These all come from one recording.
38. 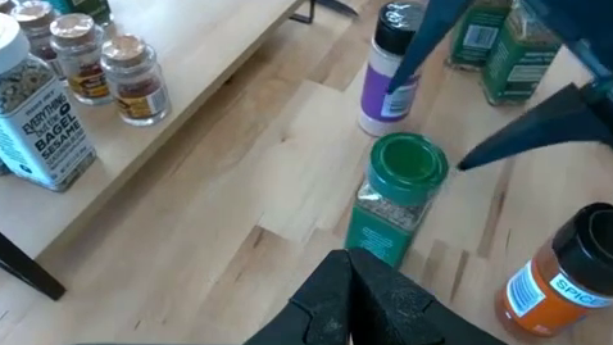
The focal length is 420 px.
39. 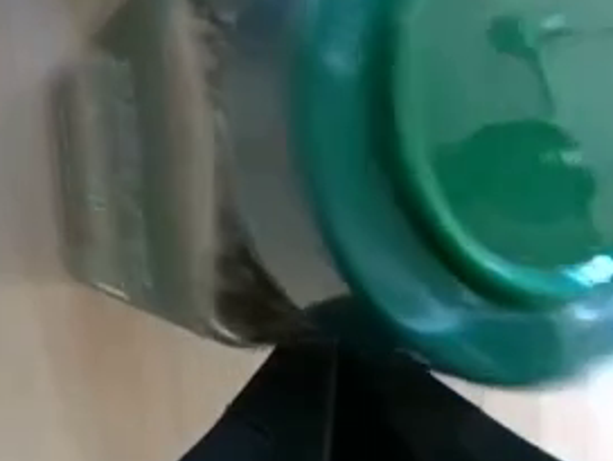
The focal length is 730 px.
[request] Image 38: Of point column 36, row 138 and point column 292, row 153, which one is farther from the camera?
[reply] point column 292, row 153
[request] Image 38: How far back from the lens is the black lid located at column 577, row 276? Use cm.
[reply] 21.4 cm
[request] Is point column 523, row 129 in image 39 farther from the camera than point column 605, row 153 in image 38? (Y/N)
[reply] N
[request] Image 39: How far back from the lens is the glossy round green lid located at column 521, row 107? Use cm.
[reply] 7.8 cm
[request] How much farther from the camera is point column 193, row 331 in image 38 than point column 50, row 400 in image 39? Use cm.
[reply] 13.2 cm
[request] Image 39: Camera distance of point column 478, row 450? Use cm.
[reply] 6.7 cm
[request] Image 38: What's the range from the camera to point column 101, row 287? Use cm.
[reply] 29.0 cm
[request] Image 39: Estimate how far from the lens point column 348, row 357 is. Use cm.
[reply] 9.0 cm
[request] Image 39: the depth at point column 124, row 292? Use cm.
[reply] 13.0 cm
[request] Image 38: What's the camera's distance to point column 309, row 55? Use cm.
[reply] 47.5 cm
